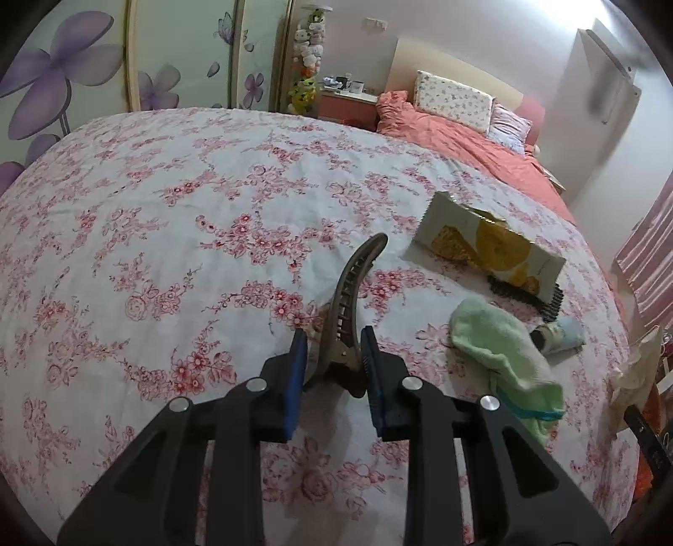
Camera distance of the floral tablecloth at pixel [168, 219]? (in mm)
It's roughly 170 millimeters from the lens.

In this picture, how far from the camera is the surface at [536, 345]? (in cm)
Maybe 14.4 centimeters.

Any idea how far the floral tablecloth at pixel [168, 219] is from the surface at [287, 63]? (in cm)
They're about 217.2 centimeters apart.

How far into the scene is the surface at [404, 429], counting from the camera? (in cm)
6.6 centimeters from the camera.

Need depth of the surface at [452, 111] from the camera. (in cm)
I'd say 152.0 centimeters.

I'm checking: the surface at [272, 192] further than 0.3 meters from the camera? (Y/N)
N

